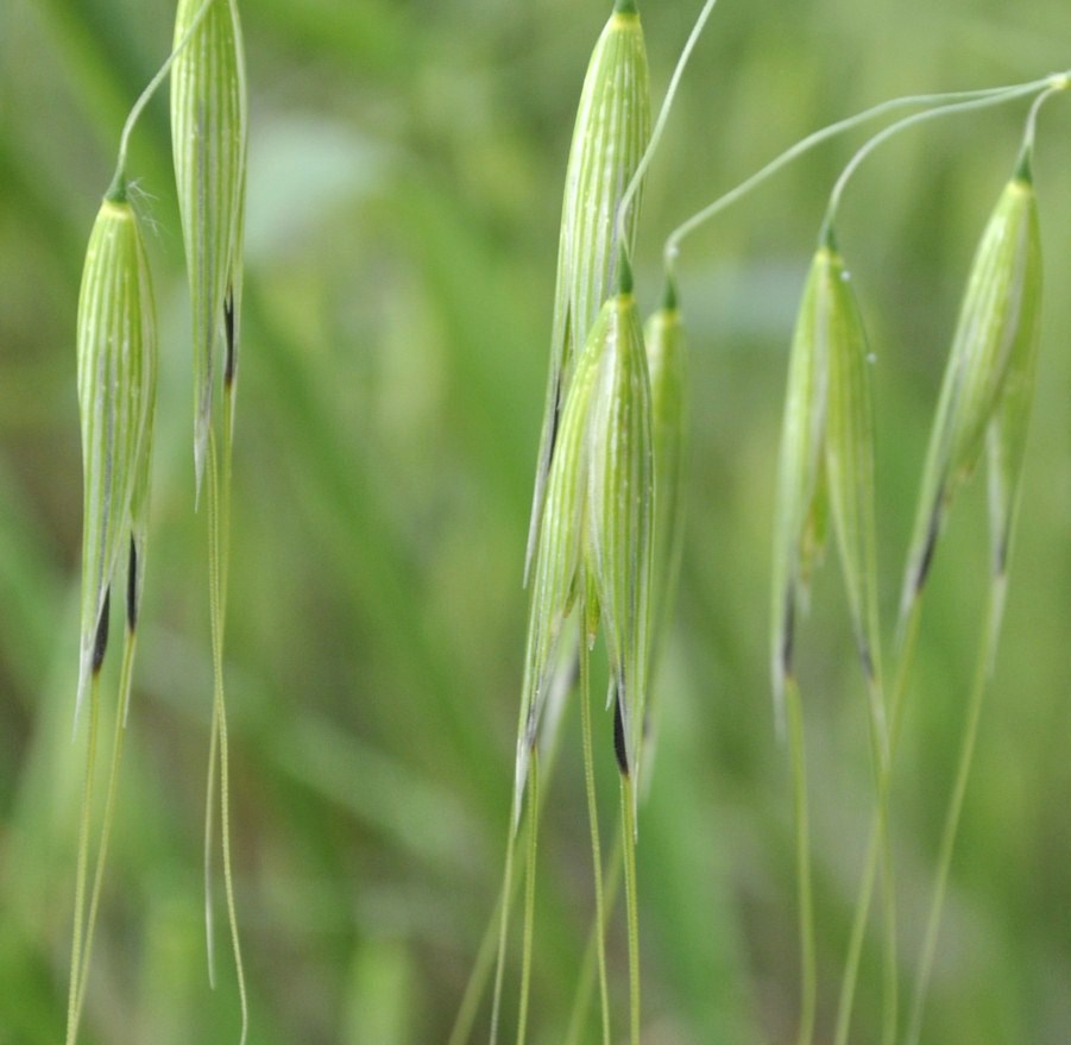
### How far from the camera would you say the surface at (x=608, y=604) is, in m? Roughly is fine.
0.09 m from the camera.

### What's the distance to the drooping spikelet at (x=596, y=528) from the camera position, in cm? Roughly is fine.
The camera is 9 cm from the drooping spikelet at (x=596, y=528).

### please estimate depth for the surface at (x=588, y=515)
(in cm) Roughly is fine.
9 cm or so.

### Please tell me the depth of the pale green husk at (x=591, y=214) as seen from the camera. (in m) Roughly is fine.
Around 0.09 m.

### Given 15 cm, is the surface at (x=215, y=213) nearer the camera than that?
yes

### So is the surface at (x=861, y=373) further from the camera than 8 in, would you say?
no

